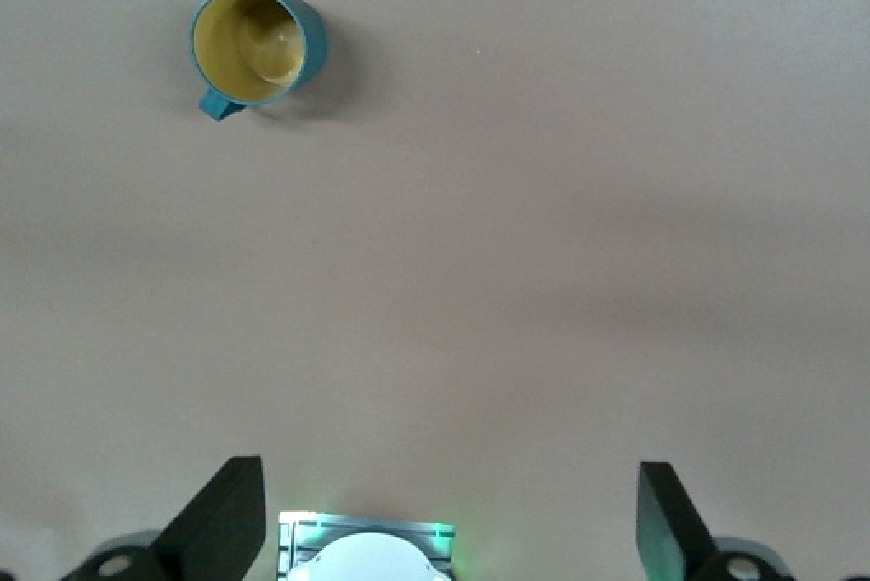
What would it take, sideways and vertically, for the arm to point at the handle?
The move is 20.3cm left and 12.7cm up.
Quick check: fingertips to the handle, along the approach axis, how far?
34.0cm or so.
